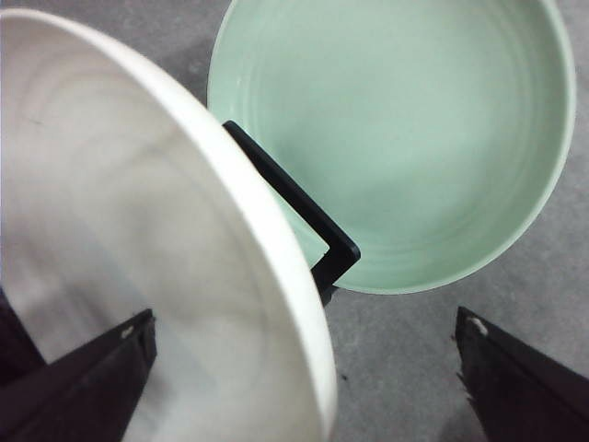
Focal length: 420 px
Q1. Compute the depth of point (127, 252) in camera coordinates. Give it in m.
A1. It's about 0.177 m away.

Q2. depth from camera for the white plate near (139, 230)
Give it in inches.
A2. About 6.5 in from the camera.

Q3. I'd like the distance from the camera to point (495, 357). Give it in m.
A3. It's roughly 0.100 m from the lens.

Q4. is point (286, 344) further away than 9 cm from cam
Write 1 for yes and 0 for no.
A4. 1

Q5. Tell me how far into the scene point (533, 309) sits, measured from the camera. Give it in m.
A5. About 0.321 m.

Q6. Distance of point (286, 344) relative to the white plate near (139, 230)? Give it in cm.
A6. Straight line: 7.5 cm.

